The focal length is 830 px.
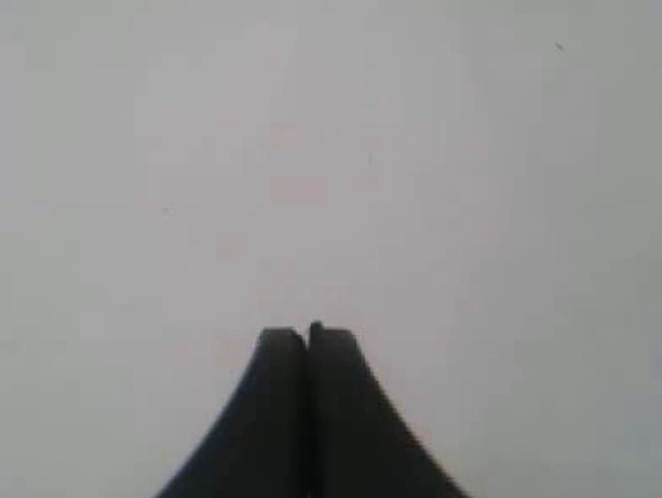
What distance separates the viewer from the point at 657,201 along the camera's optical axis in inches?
13.59

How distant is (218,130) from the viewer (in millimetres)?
378

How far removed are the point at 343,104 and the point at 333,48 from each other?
0.143 ft

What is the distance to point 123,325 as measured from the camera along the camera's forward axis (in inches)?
12.22

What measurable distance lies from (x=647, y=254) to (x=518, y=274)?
0.051 metres

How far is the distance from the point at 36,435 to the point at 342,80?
0.212 m

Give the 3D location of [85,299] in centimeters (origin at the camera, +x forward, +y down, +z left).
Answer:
(31.8, 1.9, 9.3)

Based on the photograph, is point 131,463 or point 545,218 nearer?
point 131,463

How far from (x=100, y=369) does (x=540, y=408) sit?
151 mm

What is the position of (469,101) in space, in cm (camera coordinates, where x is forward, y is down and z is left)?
(38.7, -6.9, -6.4)

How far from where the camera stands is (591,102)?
383mm

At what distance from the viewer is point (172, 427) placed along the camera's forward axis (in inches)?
11.13

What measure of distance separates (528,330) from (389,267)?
0.056 metres

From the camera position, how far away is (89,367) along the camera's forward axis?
0.978ft

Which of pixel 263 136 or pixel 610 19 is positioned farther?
pixel 610 19

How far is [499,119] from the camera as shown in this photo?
37.9 cm

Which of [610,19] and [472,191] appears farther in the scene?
[610,19]

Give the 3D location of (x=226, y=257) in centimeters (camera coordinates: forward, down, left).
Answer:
(33.1, 0.3, 4.1)

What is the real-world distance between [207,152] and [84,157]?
5.6 cm

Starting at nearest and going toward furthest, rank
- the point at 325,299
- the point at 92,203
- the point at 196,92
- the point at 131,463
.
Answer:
the point at 131,463 → the point at 325,299 → the point at 92,203 → the point at 196,92

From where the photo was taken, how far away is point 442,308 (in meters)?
0.314

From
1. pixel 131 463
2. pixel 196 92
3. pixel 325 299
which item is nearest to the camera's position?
pixel 131 463

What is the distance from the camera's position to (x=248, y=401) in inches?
3.76
